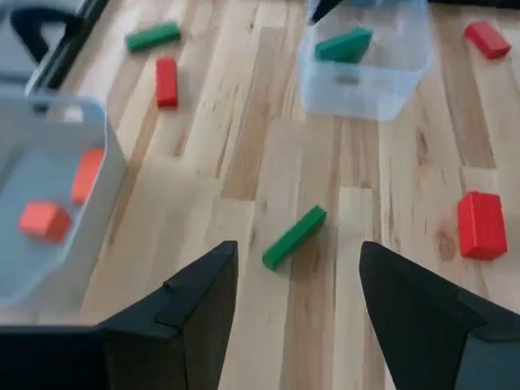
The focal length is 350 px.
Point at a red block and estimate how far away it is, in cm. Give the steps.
Position in the image: (479, 209)
Edge pixels: (479, 192), (484, 259)
Apparent size = √((484 − 479)² + (259 − 192)²) = 67 px
Actual size ≈ 6.5 cm
Depth = focal length × actual size ÷ apparent size = 350 × 6.5 ÷ 67 = 34.0 cm
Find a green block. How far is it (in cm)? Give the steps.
Position in the image: (310, 222)
Edge pixels: (265, 264), (324, 210)
Apparent size = √((324 − 265)² + (264 − 210)²) = 80 px
Actual size ≈ 7.5 cm
Depth = focal length × actual size ÷ apparent size = 350 × 7.5 ÷ 80 = 32.8 cm
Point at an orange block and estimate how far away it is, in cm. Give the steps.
Position in the image: (46, 220)
Edge pixels: (38, 237), (52, 203)
Apparent size = √((52 − 38)² + (237 − 203)²) = 37 px
Actual size ≈ 3.4 cm
Depth = focal length × actual size ÷ apparent size = 350 × 3.4 ÷ 37 = 32.2 cm
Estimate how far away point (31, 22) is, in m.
0.469
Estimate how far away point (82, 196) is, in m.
0.352
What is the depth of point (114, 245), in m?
0.345
